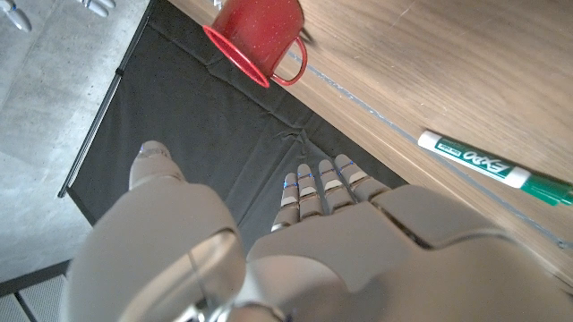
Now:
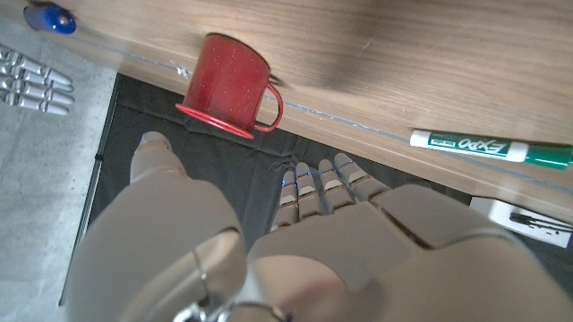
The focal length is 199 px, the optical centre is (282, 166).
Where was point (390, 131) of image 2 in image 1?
[403, 126]
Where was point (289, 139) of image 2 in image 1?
[304, 113]
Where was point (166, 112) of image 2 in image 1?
[193, 47]
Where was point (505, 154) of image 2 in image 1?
[504, 176]
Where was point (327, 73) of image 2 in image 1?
[358, 40]
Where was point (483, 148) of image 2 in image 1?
[486, 164]
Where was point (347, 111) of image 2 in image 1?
[368, 92]
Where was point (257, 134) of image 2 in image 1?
[274, 98]
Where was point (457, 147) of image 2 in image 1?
[461, 157]
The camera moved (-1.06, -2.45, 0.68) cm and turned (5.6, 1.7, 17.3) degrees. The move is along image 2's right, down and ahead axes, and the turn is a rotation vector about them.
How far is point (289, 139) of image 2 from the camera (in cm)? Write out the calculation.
Match in image 1: (304, 113)
Lens distortion: small
Without the rotation = (304, 113) rotated by (-5.6, -1.7, -17.3) degrees = (284, 130)
Parallax in y = 130 − 139 = -9 px, too small to triangulate
Depth by eye ≈ 60.2 cm
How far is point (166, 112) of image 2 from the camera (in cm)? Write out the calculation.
Match in image 1: (193, 47)
Lens distortion: small, but non-square pixels can throw off triangulation
Depth by eye ≈ 74.0 cm
